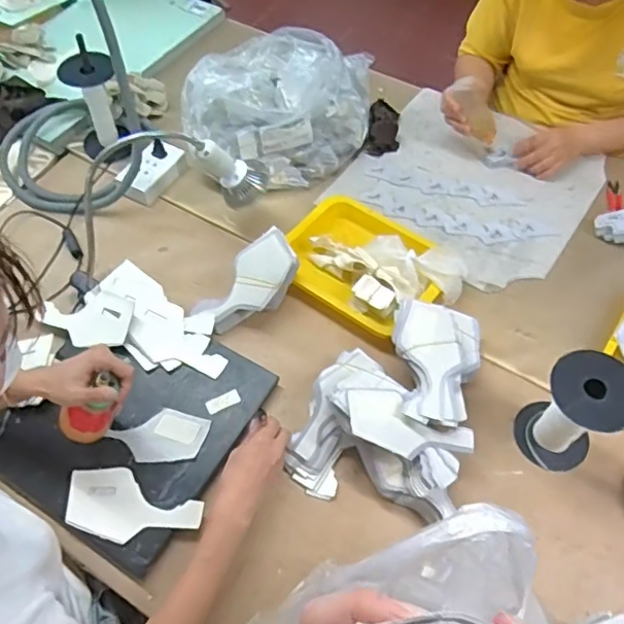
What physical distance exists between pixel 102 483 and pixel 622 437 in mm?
687

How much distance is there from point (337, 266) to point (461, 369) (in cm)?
26.1

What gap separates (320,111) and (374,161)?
0.14 meters

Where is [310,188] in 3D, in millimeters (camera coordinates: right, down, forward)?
(-3, -222, 1053)

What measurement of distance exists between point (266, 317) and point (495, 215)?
1.424 ft

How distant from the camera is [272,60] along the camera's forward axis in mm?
1099

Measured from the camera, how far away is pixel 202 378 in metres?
0.83

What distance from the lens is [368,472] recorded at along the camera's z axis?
2.476ft

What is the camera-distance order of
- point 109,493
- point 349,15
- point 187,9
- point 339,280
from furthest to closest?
point 349,15
point 187,9
point 339,280
point 109,493

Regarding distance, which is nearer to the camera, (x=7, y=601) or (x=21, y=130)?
(x=7, y=601)

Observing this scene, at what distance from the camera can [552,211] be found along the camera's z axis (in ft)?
3.28

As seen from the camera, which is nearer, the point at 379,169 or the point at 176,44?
the point at 379,169

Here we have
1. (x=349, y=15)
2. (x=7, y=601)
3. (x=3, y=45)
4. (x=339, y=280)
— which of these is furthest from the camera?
(x=349, y=15)

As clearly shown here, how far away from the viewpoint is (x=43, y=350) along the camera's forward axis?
0.84 meters

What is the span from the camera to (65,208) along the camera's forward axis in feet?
3.34

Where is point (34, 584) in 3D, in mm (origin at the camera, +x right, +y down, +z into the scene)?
(-241, 237, 509)

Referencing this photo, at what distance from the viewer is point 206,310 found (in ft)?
2.84

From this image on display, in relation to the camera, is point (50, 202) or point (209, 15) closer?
point (50, 202)

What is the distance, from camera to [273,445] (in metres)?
0.71

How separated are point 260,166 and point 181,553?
564 millimetres

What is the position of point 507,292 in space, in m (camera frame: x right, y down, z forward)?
(0.309, -0.030, 0.927)

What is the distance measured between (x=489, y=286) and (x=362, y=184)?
11.53 inches

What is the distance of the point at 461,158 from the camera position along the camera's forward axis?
41.92 inches
